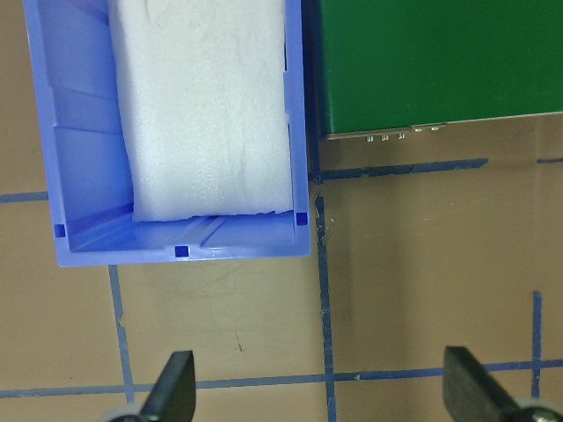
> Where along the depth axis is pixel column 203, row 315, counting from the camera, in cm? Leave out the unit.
47.6
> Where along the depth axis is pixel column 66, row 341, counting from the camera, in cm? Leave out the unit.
48.5
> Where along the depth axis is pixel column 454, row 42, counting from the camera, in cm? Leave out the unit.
35.3
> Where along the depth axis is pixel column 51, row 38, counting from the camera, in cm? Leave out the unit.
31.7
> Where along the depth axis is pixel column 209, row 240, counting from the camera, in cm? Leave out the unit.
34.0
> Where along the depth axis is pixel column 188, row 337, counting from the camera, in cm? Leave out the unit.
48.0
